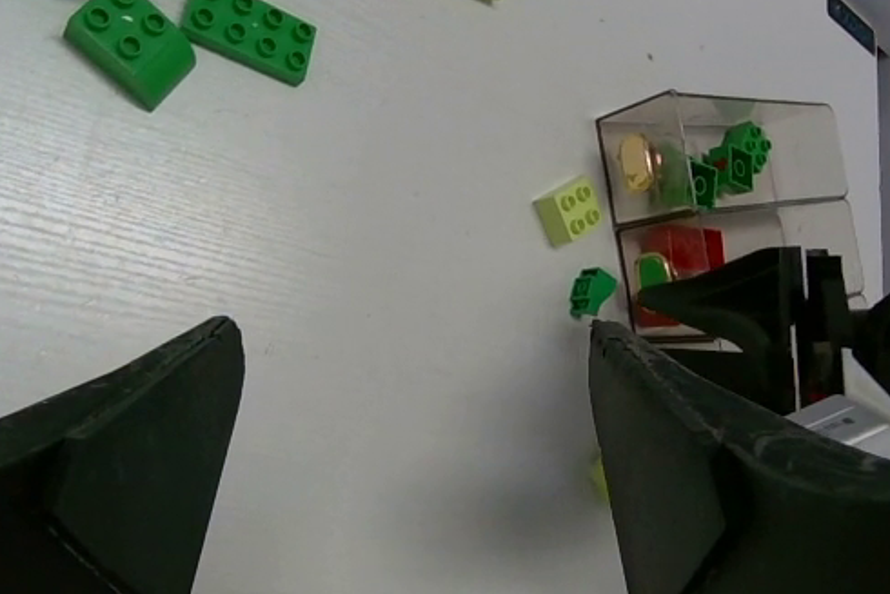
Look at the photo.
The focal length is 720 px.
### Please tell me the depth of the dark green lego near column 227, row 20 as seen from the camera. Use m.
0.341 m or so.

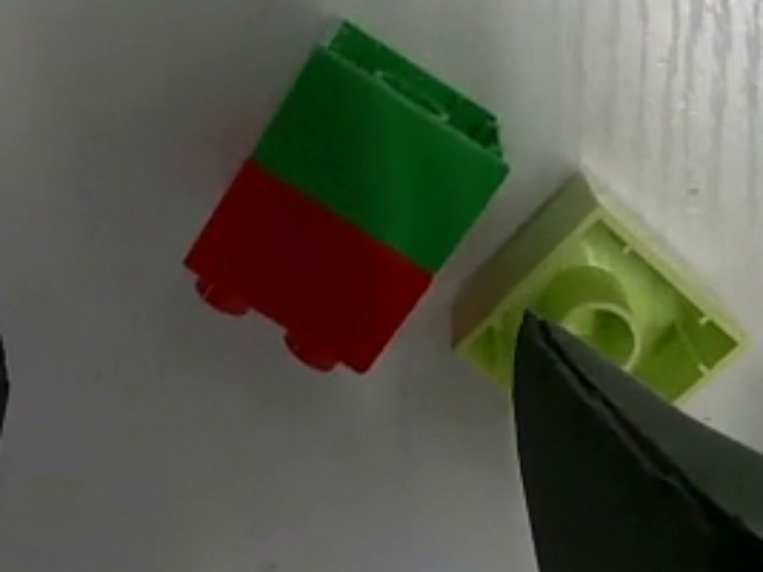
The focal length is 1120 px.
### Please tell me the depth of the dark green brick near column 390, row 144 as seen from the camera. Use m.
0.154 m or so.

